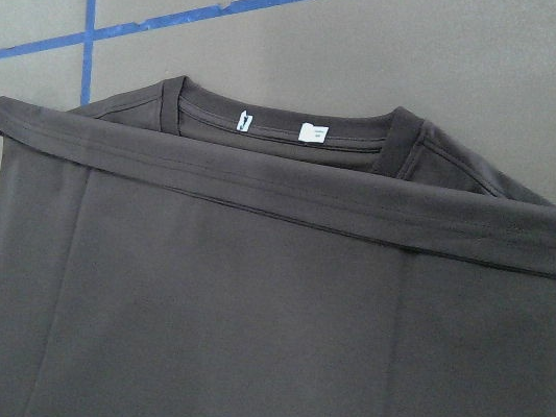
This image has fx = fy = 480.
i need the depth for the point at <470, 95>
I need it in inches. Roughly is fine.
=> I'd estimate 12 in.
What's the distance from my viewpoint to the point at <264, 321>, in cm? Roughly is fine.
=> Somewhere near 34 cm.
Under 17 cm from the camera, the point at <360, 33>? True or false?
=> false
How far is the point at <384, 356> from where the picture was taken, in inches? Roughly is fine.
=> Close to 12 in.
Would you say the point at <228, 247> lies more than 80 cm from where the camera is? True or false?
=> false
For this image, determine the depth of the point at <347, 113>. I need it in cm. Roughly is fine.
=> The point at <347, 113> sits about 33 cm away.
